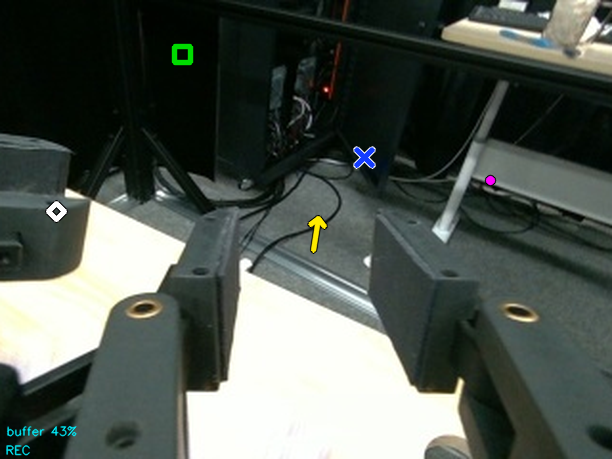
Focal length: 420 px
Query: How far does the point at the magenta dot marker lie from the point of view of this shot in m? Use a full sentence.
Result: Measured from the camera, the point at the magenta dot marker is 1.47 metres away.
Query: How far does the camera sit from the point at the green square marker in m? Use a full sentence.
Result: In this image, the depth of the point at the green square marker is roughly 1.25 metres.
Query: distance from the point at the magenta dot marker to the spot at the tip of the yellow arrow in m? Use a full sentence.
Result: The estimated distance from the spot at the tip of the yellow arrow to the point at the magenta dot marker is 0.61 metres.
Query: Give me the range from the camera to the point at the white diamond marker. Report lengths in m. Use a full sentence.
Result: The point at the white diamond marker sits 0.11 metres from the camera.
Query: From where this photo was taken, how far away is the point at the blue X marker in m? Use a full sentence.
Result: The z-distance from the camera to the point at the blue X marker is 1.70 metres.
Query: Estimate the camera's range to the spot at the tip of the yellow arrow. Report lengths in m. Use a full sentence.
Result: The estimated depth of the spot at the tip of the yellow arrow from the camera is 1.59 metres.
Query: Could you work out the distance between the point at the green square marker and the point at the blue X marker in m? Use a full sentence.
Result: Between the point at the green square marker and the point at the blue X marker, the distance is 0.80 metres.
